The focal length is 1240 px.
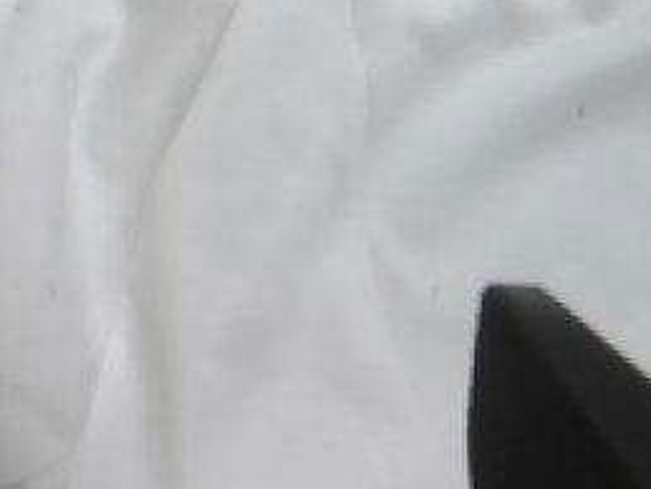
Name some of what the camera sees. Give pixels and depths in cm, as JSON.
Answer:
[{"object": "T-shirt", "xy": [483, 86], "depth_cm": 40.1}]

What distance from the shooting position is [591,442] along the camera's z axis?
0.10m

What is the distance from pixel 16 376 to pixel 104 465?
34mm

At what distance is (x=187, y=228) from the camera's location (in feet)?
1.23

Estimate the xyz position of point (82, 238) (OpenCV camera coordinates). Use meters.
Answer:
(-0.070, -0.001, 0.360)

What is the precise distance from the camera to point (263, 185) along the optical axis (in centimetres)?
38.4

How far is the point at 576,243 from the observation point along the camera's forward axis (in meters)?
0.41

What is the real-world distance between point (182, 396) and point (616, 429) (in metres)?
0.28

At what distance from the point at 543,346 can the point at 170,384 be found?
26.6cm

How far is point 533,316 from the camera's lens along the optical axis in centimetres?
11.3

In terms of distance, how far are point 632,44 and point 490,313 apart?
1.049ft

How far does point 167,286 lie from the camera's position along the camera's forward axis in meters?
0.37

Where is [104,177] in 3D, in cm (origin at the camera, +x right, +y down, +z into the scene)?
(-6.5, -1.9, 36.8)

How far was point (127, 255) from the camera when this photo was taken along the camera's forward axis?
1.210 feet

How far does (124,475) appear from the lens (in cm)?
35.1

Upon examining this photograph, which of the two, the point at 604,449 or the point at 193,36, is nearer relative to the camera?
the point at 604,449
